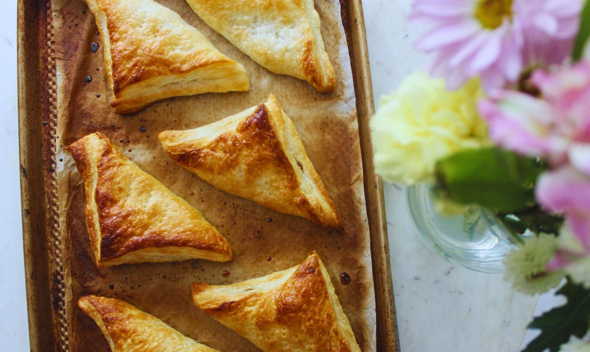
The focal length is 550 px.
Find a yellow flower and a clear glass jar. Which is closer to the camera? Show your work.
Yellow flower: pixel (425, 127), depth ≈ 23.6 cm
Clear glass jar: pixel (461, 233), depth ≈ 42.2 cm
Compare the depths: 23.6 < 42.2
Closer to the camera: yellow flower
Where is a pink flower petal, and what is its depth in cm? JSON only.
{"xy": [446, 36], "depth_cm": 24.0}
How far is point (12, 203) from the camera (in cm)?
57.3
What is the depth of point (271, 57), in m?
0.511
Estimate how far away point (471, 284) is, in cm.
52.6
